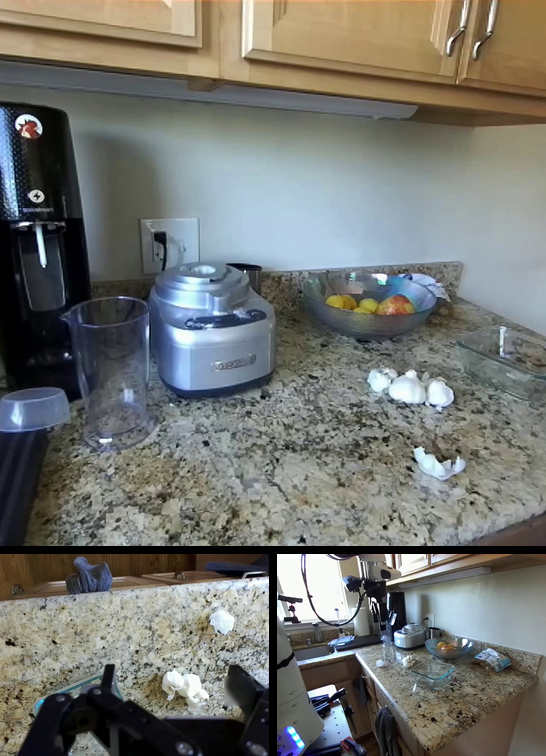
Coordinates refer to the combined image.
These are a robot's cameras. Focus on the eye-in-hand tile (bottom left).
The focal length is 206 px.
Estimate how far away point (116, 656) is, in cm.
44.1
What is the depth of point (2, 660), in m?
0.393
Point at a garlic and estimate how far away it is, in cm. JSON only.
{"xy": [190, 685], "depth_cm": 46.7}
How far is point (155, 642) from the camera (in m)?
0.449
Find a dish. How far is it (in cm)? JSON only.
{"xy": [73, 688], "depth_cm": 38.0}
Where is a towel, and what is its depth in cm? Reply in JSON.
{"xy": [89, 576], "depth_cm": 47.9}
